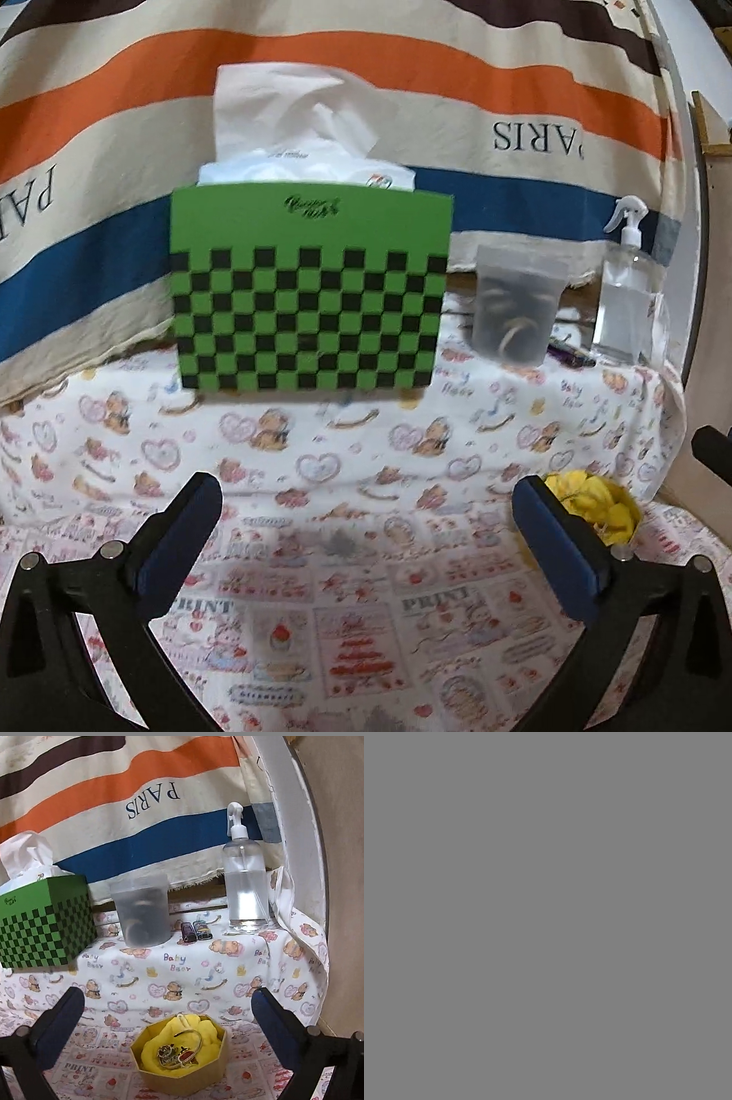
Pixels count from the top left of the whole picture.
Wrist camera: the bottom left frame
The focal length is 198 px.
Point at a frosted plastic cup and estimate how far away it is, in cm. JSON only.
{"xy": [142, 910], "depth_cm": 28.2}
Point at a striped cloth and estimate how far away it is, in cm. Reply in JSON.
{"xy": [105, 794], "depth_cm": 29.2}
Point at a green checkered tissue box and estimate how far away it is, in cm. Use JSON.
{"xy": [40, 924], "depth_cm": 24.9}
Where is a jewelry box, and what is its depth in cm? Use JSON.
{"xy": [182, 1061], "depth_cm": 19.6}
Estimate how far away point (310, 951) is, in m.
0.260
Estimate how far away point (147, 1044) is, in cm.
24.0
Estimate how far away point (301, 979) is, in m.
0.275
